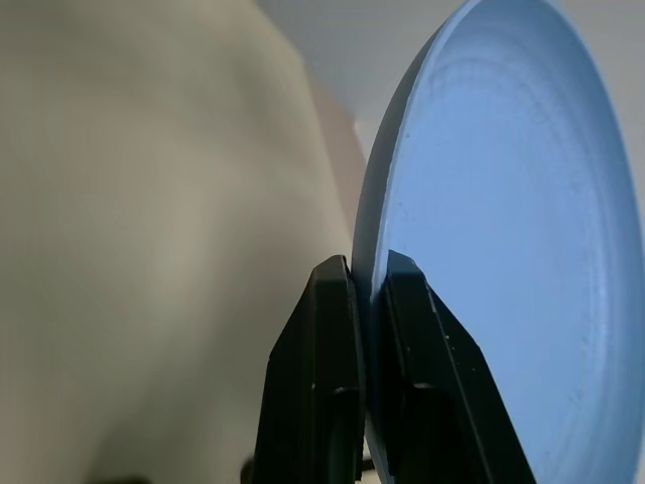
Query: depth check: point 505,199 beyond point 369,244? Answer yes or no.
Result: Yes.
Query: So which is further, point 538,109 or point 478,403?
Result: Point 538,109.
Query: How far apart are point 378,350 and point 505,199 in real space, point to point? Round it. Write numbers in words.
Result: Four inches.
